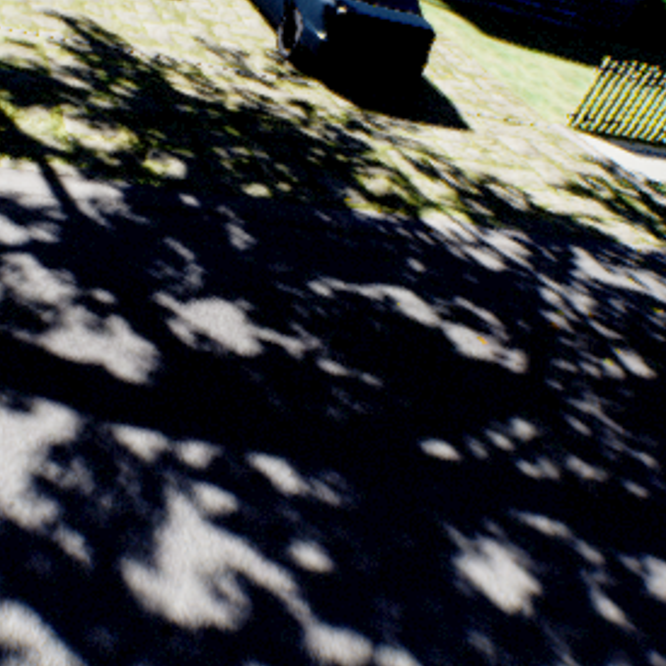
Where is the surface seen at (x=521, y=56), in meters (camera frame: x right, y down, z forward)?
(3.81, -5.75, 16.20)

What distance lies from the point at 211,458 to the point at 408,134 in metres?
6.64

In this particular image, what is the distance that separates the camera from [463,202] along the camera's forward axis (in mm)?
9366

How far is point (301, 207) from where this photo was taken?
7.81m

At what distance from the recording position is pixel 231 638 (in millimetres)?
4187

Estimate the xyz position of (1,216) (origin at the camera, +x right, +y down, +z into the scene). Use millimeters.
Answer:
(-2663, -922, 5814)

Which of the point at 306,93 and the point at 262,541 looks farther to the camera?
the point at 306,93

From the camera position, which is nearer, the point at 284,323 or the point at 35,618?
the point at 35,618

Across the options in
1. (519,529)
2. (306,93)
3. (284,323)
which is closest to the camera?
(519,529)

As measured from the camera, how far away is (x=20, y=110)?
7046 millimetres

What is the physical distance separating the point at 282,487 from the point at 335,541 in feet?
1.44

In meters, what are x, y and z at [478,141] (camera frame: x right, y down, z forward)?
(1.99, -2.74, 11.16)

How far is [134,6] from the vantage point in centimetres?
1046

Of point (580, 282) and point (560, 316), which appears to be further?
point (580, 282)

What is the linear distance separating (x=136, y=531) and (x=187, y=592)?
16.7 inches

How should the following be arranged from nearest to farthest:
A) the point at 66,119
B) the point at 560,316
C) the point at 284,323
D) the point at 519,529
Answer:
the point at 519,529 → the point at 284,323 → the point at 66,119 → the point at 560,316

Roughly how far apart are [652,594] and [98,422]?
3.80 m

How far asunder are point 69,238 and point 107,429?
6.37 ft

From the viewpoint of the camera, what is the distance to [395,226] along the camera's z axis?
8.26 metres

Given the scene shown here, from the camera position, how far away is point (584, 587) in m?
5.56

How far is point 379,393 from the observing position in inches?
242

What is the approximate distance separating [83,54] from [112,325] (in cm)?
475

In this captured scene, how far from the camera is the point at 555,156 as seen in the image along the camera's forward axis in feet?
38.9
